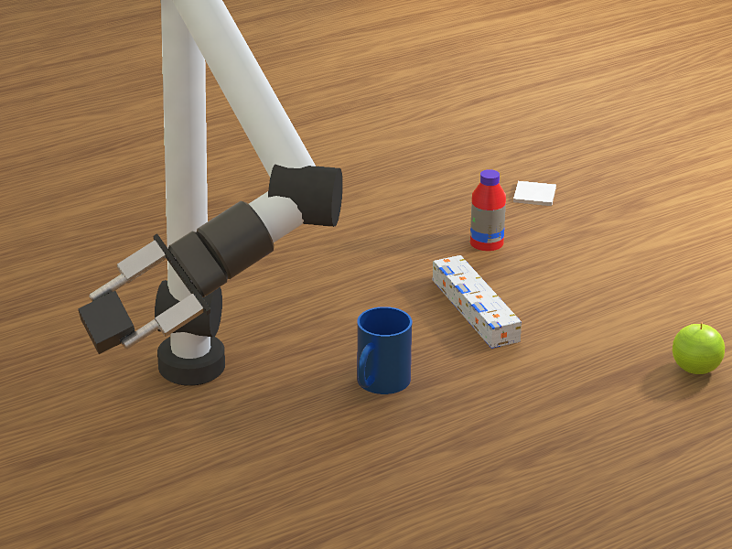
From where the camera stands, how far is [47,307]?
266.1cm

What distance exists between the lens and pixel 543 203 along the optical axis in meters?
2.94

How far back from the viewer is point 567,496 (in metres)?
2.28

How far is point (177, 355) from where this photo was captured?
2488mm

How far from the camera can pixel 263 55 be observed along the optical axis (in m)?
3.46

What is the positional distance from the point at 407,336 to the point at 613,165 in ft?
2.56

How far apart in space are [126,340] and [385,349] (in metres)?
0.47

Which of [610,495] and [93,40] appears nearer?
[610,495]

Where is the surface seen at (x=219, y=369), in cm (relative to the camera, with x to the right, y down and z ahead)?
(-20.7, 13.3, 249.6)

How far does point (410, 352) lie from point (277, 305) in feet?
0.95

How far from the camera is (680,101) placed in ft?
10.80

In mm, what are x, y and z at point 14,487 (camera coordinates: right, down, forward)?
(-454, 274, 2288)

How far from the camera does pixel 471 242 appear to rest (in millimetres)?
2826

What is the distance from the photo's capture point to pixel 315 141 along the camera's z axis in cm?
314.1

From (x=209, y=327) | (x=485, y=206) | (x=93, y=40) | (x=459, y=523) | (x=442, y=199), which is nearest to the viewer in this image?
(x=459, y=523)

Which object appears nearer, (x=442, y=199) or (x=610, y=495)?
(x=610, y=495)

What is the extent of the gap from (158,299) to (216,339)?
12.4 cm
